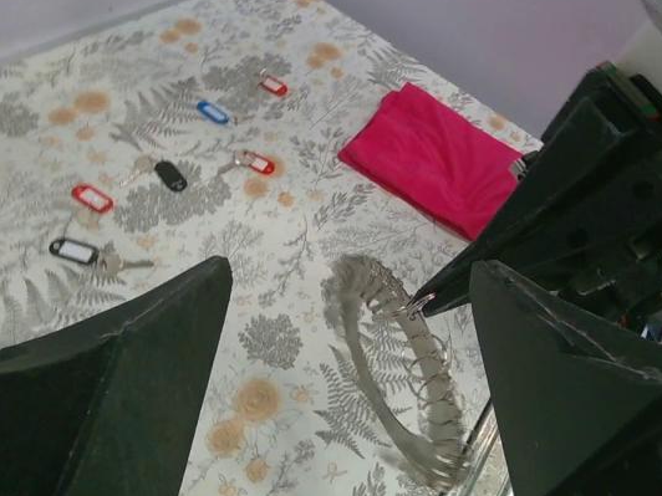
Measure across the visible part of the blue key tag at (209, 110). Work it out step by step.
True span ≈ 5.1 cm
Opposite edges: (197, 103), (228, 122)
Apparent span = sqrt((228 - 197)^2 + (122 - 103)^2) = 36 px
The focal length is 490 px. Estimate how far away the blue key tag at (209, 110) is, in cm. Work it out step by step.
Depth = focal length * true span / apparent span = 490 * 5.1 / 36 = 69.4 cm
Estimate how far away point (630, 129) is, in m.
0.17
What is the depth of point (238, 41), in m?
0.75
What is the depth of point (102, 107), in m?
0.60
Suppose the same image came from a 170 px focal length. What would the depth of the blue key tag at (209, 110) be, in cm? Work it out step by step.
Depth = focal length * true span / apparent span = 170 * 5.1 / 36 = 24.1 cm
